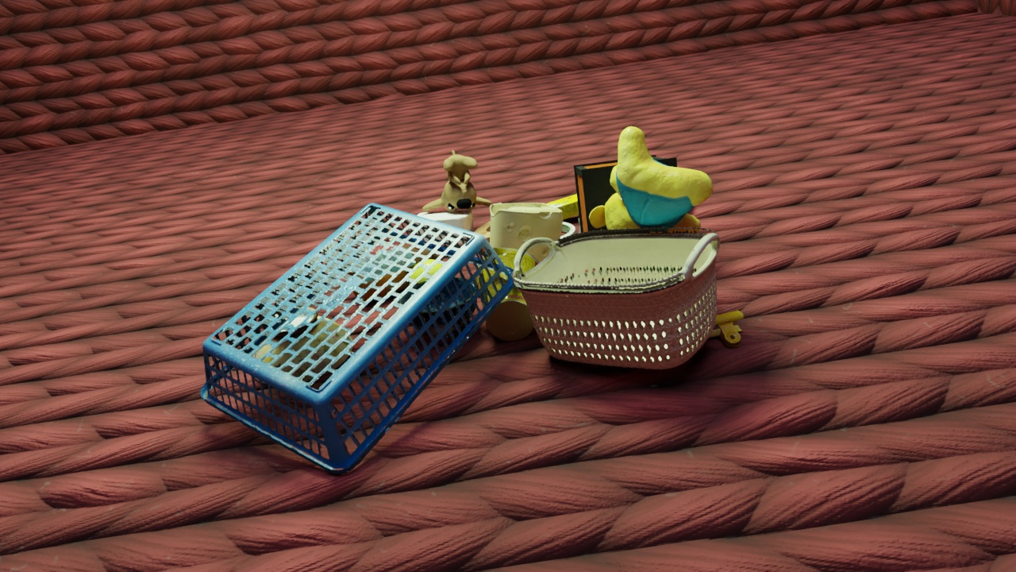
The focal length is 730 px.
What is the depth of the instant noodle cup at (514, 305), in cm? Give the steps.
Edges: (512, 248), (509, 341)
Physical size ≈ 13.1 cm
Size in the image = √((512 − 509)² + (341 − 248)²) = 93 px
Depth = focal length × physical size / size in the image = 730 × 13.1 / 93 = 102.8 cm
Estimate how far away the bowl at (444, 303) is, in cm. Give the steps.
Edges: (417, 330), (467, 280)
Physical size ≈ 10.1 cm
Size in the image = √((467 − 417)² + (330 − 280)²) = 71 px
Depth = focal length × physical size / size in the image = 730 × 10.1 / 71 = 103.8 cm
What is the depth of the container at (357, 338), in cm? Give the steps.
Edges: (444, 224), (260, 433)
Physical size ≈ 34.9 cm
Size in the image = √((444 − 260)² + (433 − 224)²) = 278 px
Depth = focal length × physical size / size in the image = 730 × 34.9 / 278 = 91.6 cm
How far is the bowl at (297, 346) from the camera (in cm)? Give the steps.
Edges: (254, 356), (353, 340)
Physical size ≈ 14.0 cm
Size in the image = √((353 − 254)² + (356 − 340)²) = 100 px
Depth = focal length × physical size / size in the image = 730 × 14.0 / 100 = 102.2 cm
